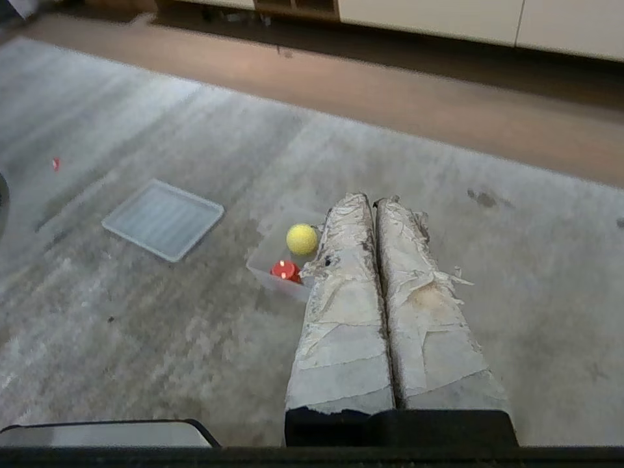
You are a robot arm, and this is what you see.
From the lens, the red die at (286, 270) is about 33.4 in away.
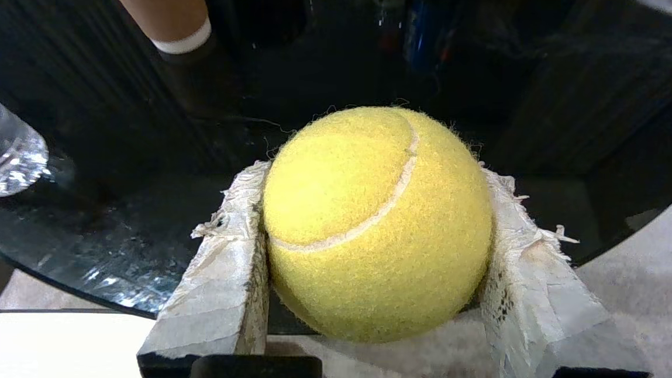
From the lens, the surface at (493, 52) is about 13.0 in away.
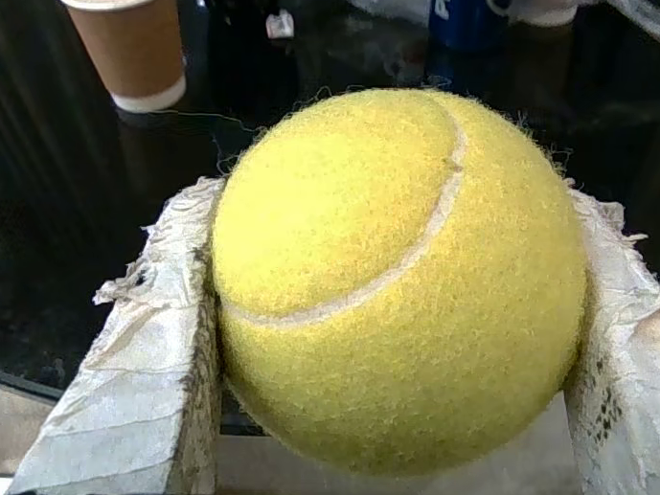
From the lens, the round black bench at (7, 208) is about 16.5 in away.
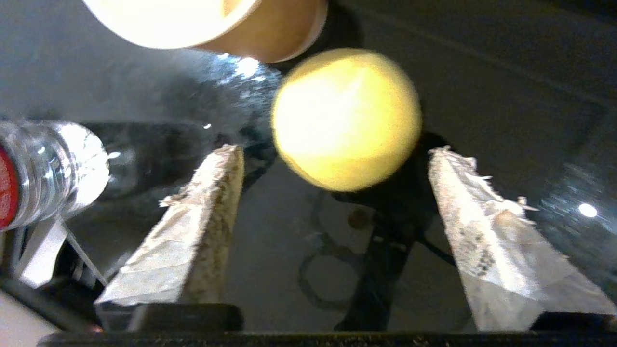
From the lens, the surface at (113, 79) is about 8.9 in away.
